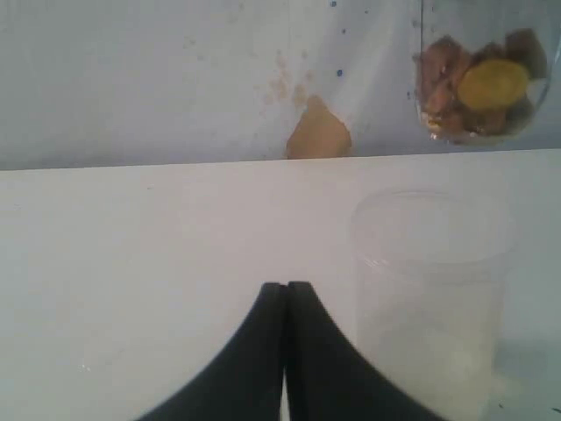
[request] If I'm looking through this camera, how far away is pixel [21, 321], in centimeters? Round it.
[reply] ~39 cm
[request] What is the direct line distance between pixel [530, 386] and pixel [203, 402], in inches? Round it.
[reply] ~12 in
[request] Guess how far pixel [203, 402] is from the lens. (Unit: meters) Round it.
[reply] ~0.06 m
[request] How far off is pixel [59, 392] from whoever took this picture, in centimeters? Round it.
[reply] ~32 cm
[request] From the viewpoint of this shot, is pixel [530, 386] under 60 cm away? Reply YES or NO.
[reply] YES
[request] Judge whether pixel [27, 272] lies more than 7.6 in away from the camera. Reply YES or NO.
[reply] YES
